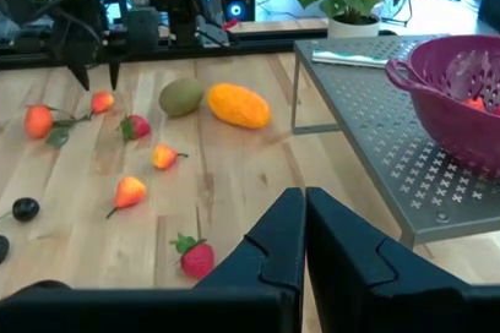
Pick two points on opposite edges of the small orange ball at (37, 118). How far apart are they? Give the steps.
Actual size: about 4.4 cm
Edge pixels: (37, 105), (37, 137)
Apparent size = 137 - 105 = 32 px
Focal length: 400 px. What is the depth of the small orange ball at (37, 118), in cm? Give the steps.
Depth = focal length * actual size / apparent size = 400 * 4.4 / 32 = 55.0 cm
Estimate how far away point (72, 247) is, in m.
0.40
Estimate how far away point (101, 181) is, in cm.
48.4
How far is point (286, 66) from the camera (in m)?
0.75
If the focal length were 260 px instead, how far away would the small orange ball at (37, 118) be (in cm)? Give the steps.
Depth = focal length * actual size / apparent size = 260 * 4.4 / 32 = 35.8 cm
